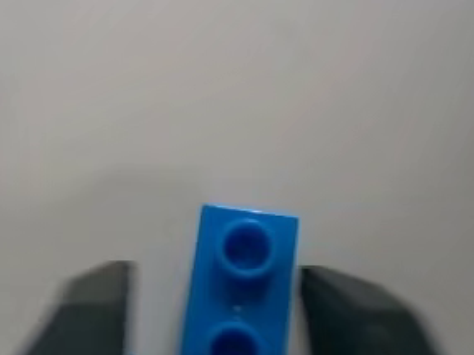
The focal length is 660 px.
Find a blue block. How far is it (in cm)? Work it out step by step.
Position in the image: (232, 345)
Endpoints: (188, 306), (288, 320)
Apparent size = √((288 - 188)² + (320 - 306)²) = 101 px
Physical size ≈ 1.7 cm
Distance from the camera = focal length × physical size / apparent size = 660 × 1.7 / 101 = 11.1 cm
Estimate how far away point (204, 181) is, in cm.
12.4
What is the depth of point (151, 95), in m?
0.14
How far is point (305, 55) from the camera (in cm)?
13.7
